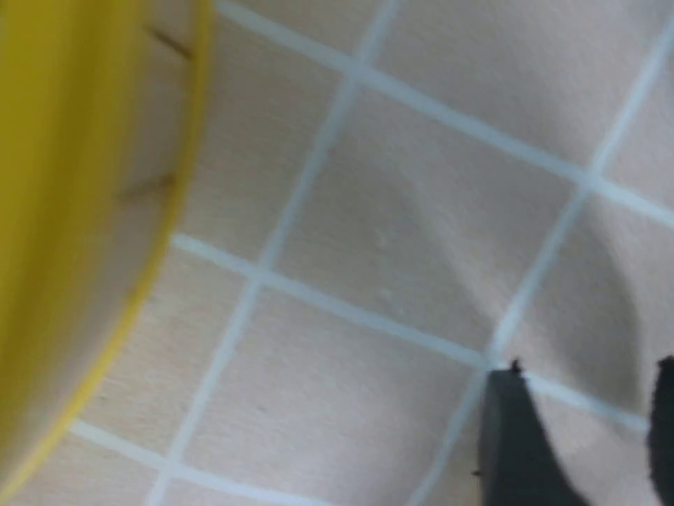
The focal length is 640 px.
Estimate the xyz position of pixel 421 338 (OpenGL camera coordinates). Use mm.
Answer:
(16, -16, -121)

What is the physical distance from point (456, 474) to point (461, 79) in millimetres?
76

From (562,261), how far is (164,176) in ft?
0.243

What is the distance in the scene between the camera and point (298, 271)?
11.6 centimetres

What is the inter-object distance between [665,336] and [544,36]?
0.204 feet

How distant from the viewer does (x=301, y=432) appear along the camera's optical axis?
122mm

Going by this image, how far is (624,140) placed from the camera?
11.7 cm

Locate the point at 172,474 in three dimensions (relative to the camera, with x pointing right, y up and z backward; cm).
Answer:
(-3.1, -4.2, -12.1)

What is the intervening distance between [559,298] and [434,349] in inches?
1.02

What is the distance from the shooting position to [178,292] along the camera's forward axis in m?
0.115

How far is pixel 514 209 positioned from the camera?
0.386 ft

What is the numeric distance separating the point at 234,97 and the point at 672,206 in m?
0.083

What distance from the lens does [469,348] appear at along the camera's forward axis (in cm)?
12.2

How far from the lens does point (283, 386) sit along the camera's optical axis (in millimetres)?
120

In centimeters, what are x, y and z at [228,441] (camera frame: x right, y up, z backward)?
(-2.1, -3.6, -12.1)

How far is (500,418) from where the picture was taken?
9.4 cm

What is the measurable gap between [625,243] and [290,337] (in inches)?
2.59

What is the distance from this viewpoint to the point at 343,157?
113 millimetres
